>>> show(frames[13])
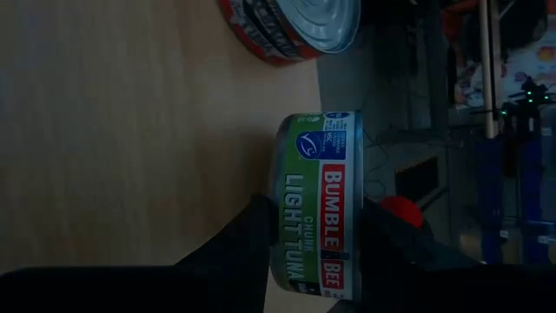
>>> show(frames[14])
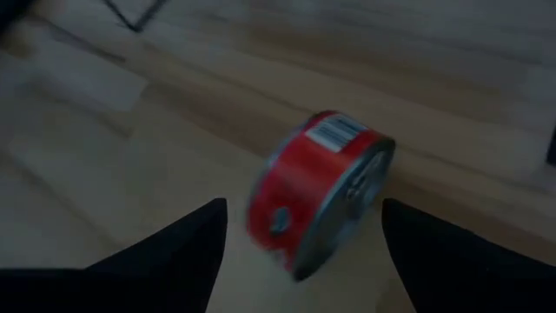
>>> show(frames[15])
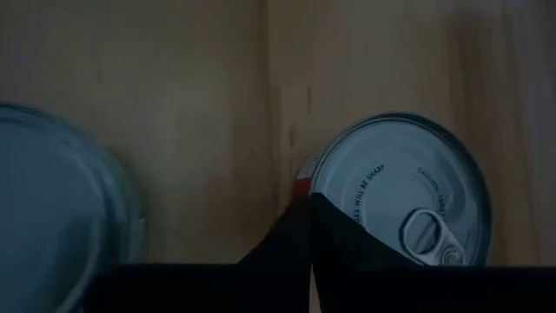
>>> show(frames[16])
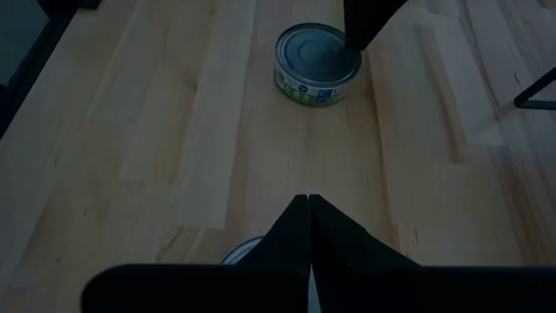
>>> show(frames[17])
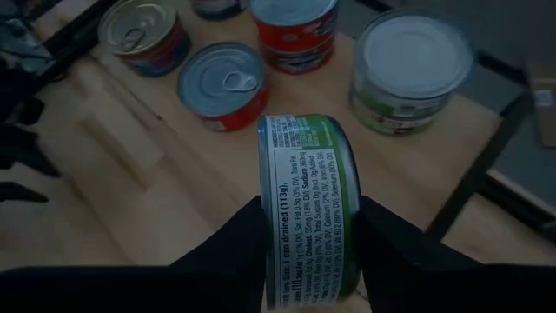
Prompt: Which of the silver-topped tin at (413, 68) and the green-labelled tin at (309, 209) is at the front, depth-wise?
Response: the green-labelled tin

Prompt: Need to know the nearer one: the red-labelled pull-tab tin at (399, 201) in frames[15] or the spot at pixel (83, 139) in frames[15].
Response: the spot at pixel (83, 139) in frames[15]

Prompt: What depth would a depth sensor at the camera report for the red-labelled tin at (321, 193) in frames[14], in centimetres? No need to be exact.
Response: approximately 11 cm

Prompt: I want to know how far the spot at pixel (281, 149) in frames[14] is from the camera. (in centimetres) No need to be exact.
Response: approximately 12 cm

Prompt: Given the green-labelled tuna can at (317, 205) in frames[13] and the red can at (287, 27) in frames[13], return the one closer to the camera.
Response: the green-labelled tuna can

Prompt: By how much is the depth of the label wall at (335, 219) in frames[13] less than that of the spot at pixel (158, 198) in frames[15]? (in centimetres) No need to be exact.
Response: 3 cm

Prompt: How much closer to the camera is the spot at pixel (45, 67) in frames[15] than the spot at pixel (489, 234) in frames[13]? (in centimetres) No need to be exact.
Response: 259 cm

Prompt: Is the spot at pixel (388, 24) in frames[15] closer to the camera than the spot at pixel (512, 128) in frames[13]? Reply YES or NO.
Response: YES

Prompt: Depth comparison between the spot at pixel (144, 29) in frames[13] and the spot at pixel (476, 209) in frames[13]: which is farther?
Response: the spot at pixel (476, 209) in frames[13]

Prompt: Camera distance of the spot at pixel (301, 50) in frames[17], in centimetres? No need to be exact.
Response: approximately 26 cm

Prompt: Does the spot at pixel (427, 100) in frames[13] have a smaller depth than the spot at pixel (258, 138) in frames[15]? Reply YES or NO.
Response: NO

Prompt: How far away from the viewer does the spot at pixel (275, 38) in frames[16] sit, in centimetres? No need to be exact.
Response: approximately 33 cm

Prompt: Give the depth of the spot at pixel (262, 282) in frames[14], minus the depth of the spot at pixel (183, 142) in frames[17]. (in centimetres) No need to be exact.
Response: -27 cm

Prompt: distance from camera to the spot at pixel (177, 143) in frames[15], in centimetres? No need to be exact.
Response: approximately 13 cm

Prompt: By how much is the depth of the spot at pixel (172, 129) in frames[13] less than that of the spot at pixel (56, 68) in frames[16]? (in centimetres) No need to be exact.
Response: 16 cm

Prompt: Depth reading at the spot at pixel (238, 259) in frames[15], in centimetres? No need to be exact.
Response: approximately 13 cm

